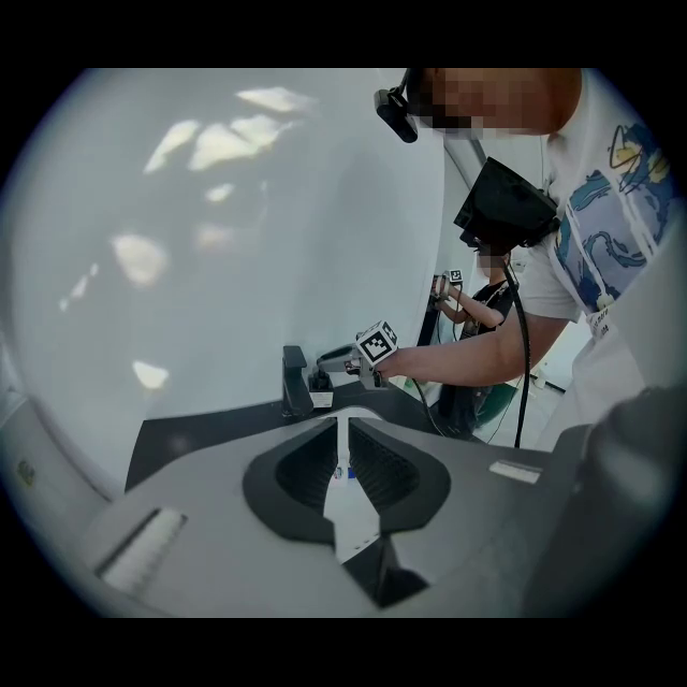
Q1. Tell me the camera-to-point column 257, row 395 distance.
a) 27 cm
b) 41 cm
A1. b

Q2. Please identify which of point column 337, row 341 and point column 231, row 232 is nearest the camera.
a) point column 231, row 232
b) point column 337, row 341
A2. a

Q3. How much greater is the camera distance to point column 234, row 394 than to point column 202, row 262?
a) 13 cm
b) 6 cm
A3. a

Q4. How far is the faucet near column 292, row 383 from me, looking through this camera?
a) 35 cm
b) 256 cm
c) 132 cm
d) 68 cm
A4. a

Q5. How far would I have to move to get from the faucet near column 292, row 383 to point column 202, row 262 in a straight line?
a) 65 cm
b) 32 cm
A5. b

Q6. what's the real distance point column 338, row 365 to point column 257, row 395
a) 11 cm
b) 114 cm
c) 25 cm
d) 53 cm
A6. c

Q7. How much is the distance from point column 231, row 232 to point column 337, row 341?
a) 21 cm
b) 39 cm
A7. b

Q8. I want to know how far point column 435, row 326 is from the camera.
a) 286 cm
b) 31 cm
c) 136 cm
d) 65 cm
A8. c

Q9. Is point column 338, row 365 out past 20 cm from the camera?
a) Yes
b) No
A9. a

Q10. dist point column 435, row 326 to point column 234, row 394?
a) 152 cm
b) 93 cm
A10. a

